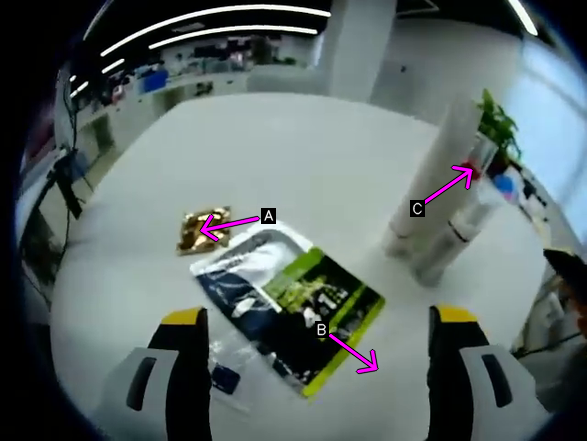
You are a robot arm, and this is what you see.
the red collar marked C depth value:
5.7 inches
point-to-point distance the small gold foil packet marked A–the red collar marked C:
11.7 inches
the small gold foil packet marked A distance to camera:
7.8 inches
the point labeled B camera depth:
5.1 inches
